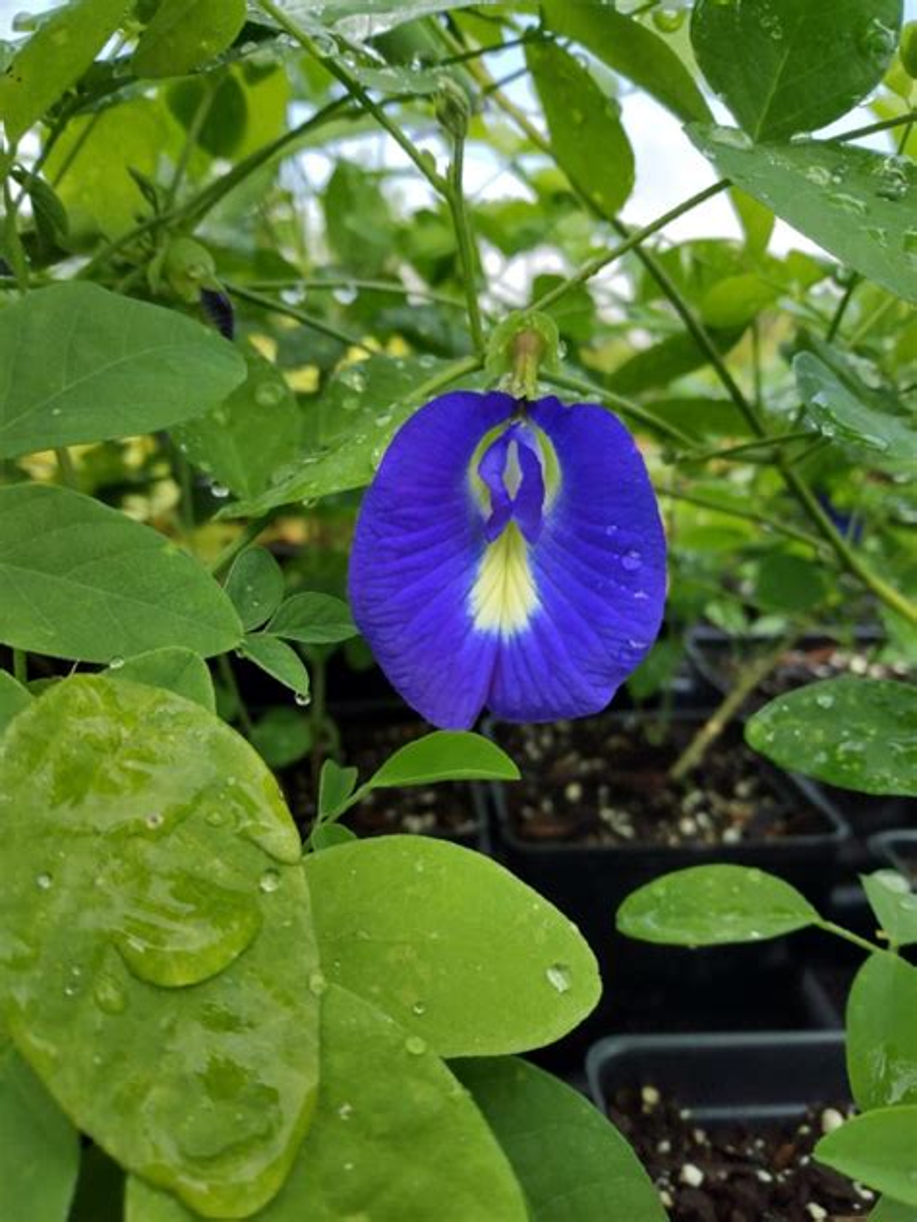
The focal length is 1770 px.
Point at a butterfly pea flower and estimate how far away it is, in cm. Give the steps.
Position in the image: (509, 561)
Edges: (494, 712), (529, 403)
Span in the image = sqrt((529 - 494)^2 + (712 - 403)^2) = 311 px
Physical span ≈ 4.3 cm
Distance = focal length * physical span / span in the image = 1770 * 4.3 / 311 = 24.5 cm
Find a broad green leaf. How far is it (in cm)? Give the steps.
Position in the image: (449, 944)
Edges: (306, 871), (585, 1014)
Span in the image = sqrt((585 - 306)^2 + (1014 - 871)^2) = 314 px
Physical span ≈ 3.7 cm
Distance = focal length * physical span / span in the image = 1770 * 3.7 / 314 = 20.9 cm
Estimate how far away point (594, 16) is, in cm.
28.3
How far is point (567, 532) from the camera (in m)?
0.25
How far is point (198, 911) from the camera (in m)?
0.19
